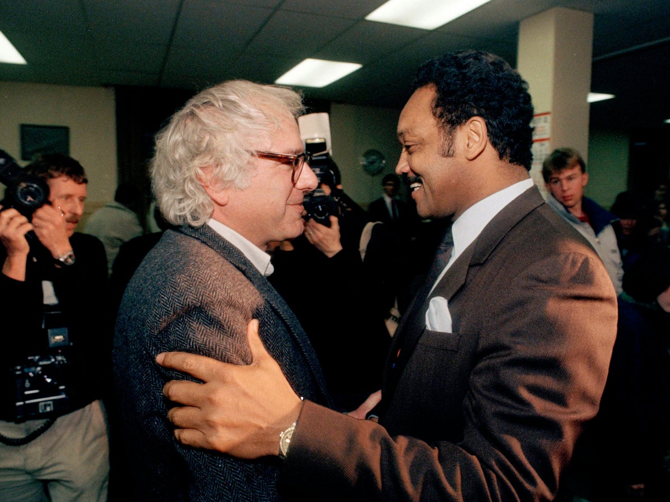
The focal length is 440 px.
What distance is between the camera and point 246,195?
1139 millimetres

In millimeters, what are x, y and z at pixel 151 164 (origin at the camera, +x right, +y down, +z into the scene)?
(-586, -275, 1412)

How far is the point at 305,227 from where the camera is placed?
2056 millimetres

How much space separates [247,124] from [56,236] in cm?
91

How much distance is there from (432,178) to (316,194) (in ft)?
3.39

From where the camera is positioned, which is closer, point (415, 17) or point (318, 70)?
point (415, 17)

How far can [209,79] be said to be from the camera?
5.80 meters

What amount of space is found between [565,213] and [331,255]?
1.78 m

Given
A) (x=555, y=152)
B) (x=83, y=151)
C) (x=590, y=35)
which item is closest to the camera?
(x=555, y=152)

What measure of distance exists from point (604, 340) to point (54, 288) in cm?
162

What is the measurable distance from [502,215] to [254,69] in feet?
16.7

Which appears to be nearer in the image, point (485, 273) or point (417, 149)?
point (485, 273)

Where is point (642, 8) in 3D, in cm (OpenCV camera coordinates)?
(247, -195, 351)

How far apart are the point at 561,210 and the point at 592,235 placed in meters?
0.30

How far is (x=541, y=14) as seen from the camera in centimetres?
369

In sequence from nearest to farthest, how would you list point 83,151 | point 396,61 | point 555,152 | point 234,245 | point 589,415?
point 589,415 < point 234,245 < point 555,152 < point 396,61 < point 83,151

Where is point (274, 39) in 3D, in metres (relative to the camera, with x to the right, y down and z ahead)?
(-0.60, -2.11, 4.40)

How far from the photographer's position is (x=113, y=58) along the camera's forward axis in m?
5.03

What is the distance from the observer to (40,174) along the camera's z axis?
1.77 meters

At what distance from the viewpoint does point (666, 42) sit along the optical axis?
3.50m

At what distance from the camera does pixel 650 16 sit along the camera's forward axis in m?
3.64

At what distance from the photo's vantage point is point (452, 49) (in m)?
4.52

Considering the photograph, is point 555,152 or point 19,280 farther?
point 555,152
